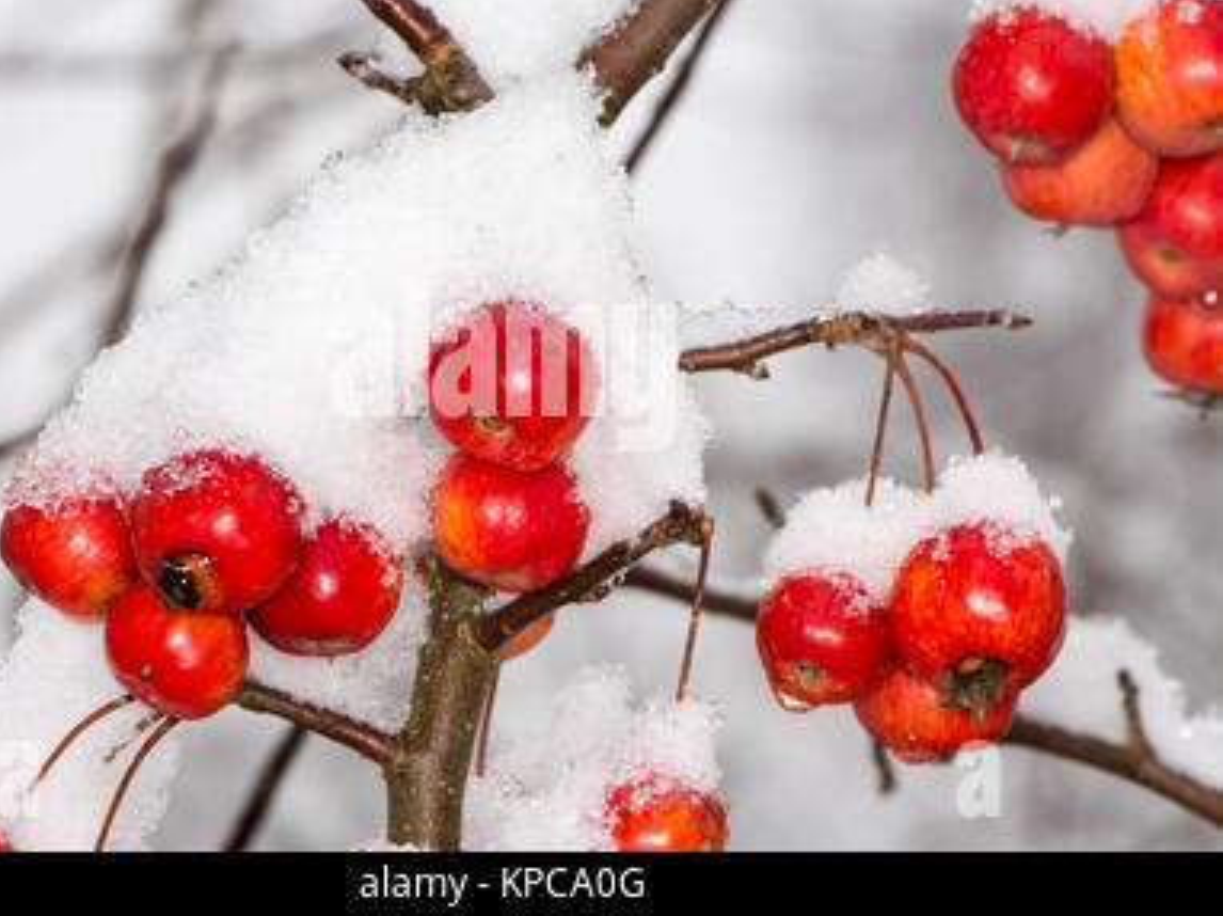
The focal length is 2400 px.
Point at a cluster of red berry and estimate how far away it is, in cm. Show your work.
Location: (920, 638)
Edges: (766, 670), (1064, 610)
Size in pixels = √((1064 - 766)² + (670 - 610)²) = 304 px
Physical size ≈ 3.7 cm
Distance from the camera = focal length × physical size / size in pixels = 2400 × 3.7 / 304 = 29.2 cm
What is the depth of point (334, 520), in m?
0.277
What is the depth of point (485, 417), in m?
0.266
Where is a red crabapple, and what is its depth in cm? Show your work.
Location: (978, 613)
Edges: (933, 683), (1026, 536)
Size in pixels = √((1026 - 933)² + (683 - 536)²) = 174 px
Physical size ≈ 2.1 cm
Distance from the camera = focal length × physical size / size in pixels = 2400 × 2.1 / 174 = 29.0 cm
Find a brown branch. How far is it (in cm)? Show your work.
Location: (840, 334)
Edges: (680, 360), (1029, 318)
Size in pixels = √((1029 - 680)² + (360 - 318)²) = 352 px
Physical size ≈ 4.2 cm
Distance from the camera = focal length × physical size / size in pixels = 2400 × 4.2 / 352 = 28.6 cm
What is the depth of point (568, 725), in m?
0.309
